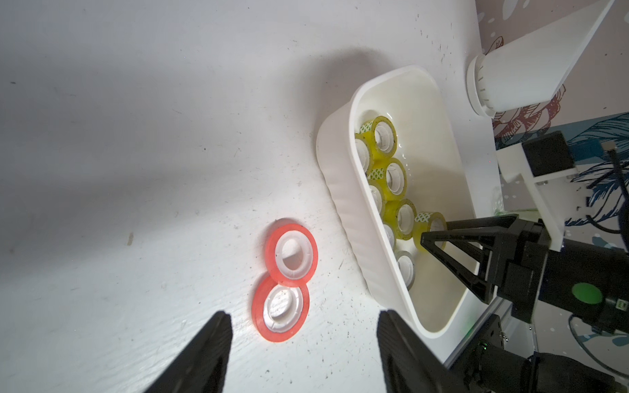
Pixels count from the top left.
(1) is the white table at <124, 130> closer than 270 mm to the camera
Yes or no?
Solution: yes
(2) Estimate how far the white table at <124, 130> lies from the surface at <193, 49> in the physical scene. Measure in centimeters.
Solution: 7.9 cm
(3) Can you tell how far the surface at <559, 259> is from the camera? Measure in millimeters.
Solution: 199 mm
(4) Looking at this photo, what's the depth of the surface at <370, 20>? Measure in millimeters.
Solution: 299 mm
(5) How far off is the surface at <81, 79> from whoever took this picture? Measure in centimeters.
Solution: 13.6 cm
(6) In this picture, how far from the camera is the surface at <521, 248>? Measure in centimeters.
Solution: 20.9 cm
